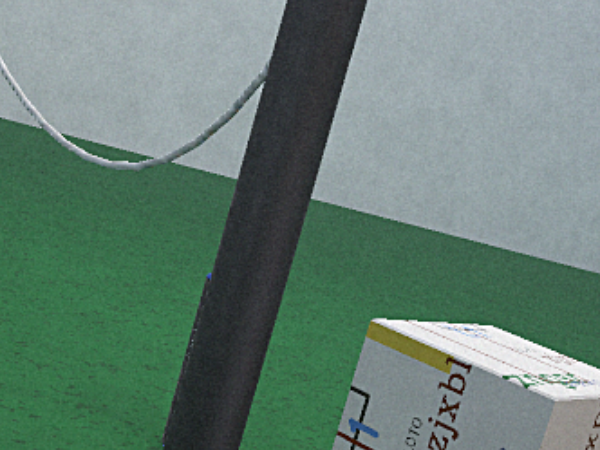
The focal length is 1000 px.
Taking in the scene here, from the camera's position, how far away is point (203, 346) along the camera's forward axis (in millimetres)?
380

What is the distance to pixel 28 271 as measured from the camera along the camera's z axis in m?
1.166

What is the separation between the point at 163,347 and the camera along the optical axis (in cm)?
99.8

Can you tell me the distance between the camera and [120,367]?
890mm

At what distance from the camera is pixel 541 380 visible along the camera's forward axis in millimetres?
287

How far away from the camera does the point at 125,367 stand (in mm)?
895

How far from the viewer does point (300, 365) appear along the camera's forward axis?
1079 millimetres

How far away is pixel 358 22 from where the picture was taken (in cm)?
37.3
